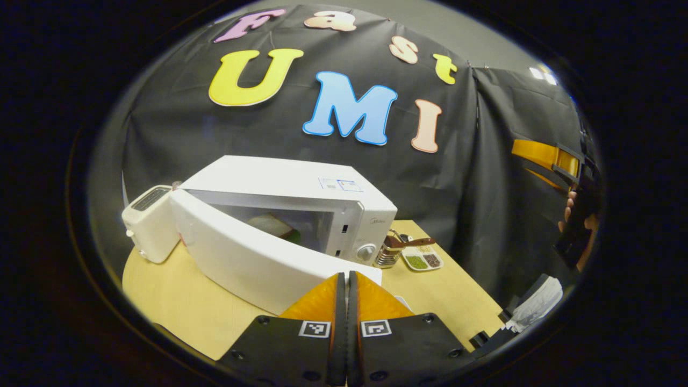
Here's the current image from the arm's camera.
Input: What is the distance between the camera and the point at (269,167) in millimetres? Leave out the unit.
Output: 394
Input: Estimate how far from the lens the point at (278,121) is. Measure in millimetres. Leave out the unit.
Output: 530
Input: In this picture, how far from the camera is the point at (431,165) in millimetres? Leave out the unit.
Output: 809
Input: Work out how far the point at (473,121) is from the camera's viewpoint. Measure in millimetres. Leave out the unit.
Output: 722
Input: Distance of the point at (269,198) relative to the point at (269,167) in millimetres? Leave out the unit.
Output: 166
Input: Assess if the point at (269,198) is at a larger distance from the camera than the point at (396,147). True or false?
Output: false
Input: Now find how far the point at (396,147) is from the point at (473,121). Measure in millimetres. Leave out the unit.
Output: 609
